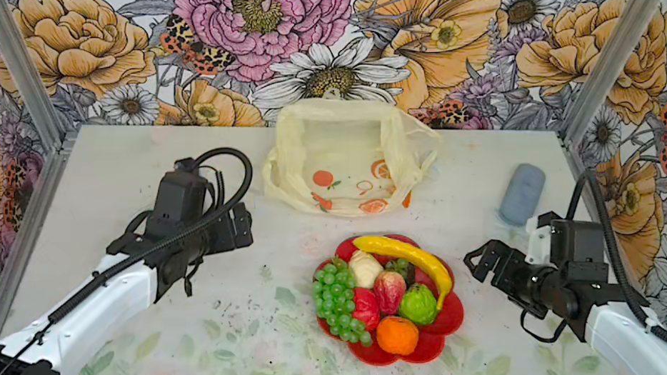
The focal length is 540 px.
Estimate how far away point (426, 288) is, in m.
0.924
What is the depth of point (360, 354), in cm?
86.2
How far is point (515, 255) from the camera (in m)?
0.800
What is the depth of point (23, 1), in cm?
102.4
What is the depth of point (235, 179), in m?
1.156
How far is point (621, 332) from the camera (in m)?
0.569
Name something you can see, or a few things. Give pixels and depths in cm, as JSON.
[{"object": "green fake grapes", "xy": [334, 283], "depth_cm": 88.8}, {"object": "orange fake tangerine", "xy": [395, 333], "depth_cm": 87.5}, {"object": "red fake cabbage", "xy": [366, 308], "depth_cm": 89.4}, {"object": "grey fabric glasses case", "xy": [524, 185], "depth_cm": 111.1}]
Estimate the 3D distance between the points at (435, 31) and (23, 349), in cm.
91.6
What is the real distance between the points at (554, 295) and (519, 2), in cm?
60.7
